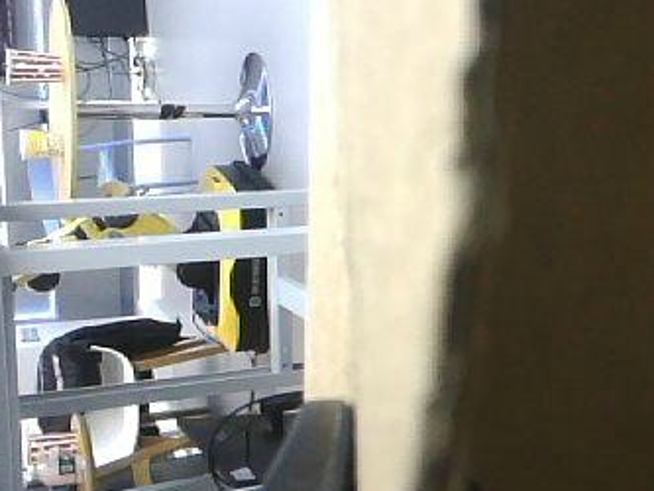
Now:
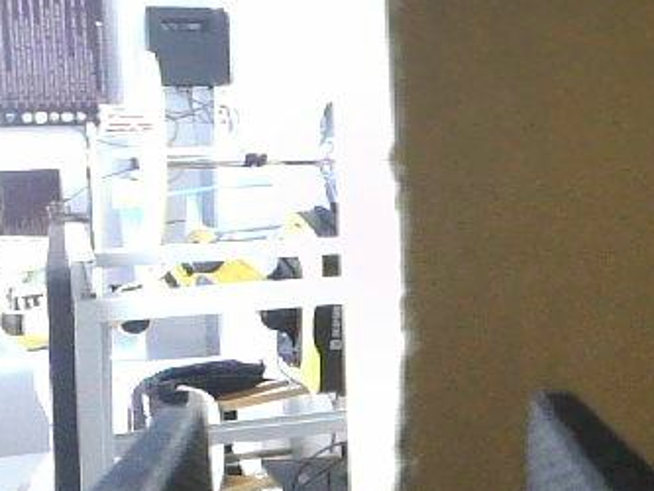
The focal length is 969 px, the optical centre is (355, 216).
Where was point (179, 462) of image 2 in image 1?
on the gripper
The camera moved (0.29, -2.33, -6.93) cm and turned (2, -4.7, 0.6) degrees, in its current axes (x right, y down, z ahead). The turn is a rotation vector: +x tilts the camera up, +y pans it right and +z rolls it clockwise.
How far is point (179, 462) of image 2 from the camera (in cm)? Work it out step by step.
In image 1: it moves with the camera, so can't triangulate
Depth by eye ~ 10.0 cm
